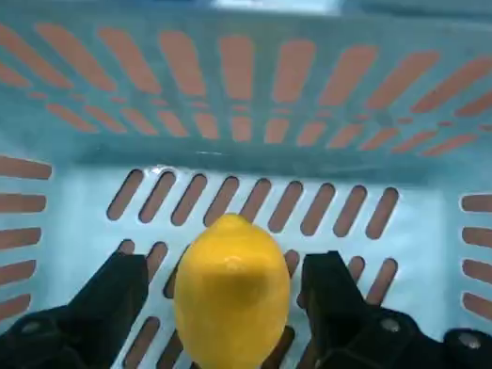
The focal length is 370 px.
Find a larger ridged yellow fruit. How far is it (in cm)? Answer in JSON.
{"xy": [231, 289], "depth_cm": 18.5}
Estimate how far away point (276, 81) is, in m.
0.14
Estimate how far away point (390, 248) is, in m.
0.24
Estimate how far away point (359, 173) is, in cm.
24.9
